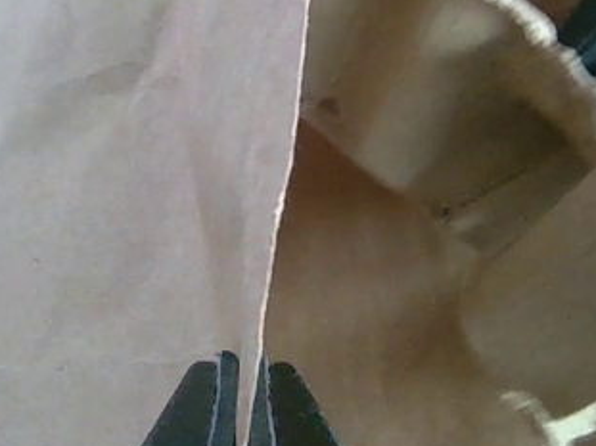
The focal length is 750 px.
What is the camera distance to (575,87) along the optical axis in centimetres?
14.1

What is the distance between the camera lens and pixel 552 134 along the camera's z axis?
16.1cm

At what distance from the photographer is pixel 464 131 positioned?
167mm

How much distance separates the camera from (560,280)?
0.142 meters

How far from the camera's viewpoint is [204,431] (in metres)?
0.073
